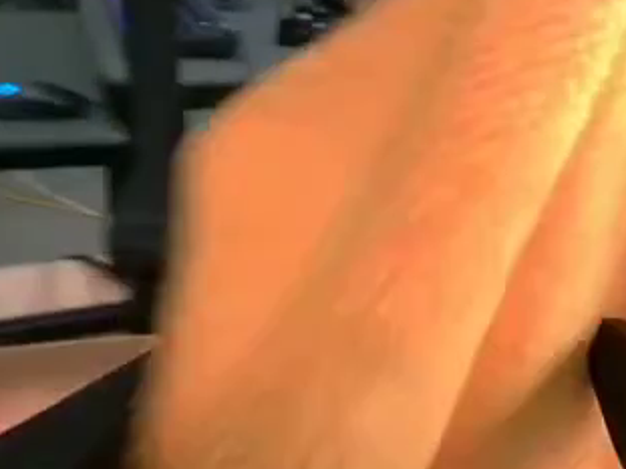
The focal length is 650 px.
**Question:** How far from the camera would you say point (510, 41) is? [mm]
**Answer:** 85 mm.

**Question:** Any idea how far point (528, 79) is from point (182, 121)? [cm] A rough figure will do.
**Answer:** 47 cm.

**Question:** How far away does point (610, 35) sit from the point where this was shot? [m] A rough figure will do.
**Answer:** 0.09 m.

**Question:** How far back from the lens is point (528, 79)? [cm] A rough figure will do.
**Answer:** 8 cm.

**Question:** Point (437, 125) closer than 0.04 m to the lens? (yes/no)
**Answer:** No.

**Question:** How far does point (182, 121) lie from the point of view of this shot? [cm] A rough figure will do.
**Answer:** 53 cm.

